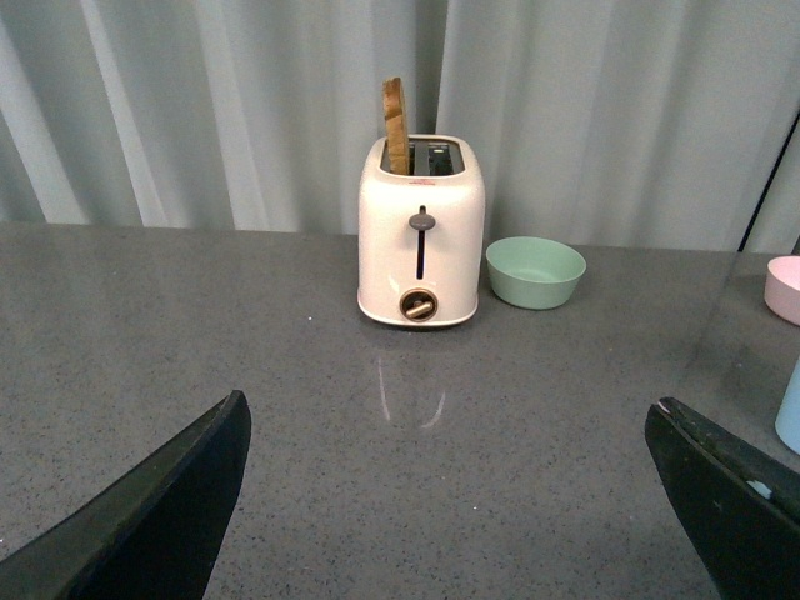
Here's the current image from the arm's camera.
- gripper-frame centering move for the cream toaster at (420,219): 1.1 centimetres right; 8.8 centimetres down
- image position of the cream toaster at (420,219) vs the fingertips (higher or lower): higher
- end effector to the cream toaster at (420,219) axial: 35.4 centimetres
